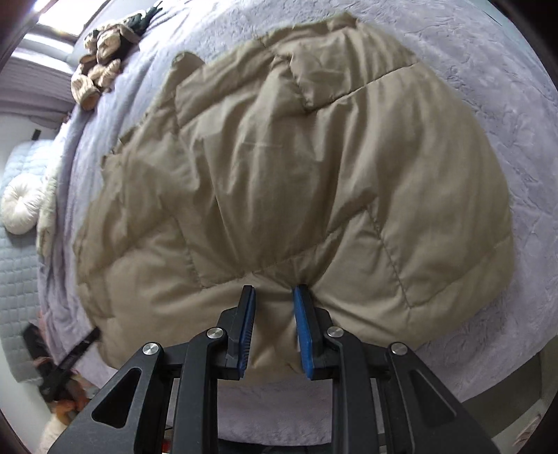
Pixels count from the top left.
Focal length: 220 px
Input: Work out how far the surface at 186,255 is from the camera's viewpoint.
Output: 5.6 inches.
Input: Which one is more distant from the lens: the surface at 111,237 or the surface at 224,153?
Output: The surface at 111,237.
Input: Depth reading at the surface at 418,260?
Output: 3.5 inches.
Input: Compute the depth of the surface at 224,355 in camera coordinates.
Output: 2.9 inches.
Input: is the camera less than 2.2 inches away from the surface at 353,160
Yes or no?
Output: No.
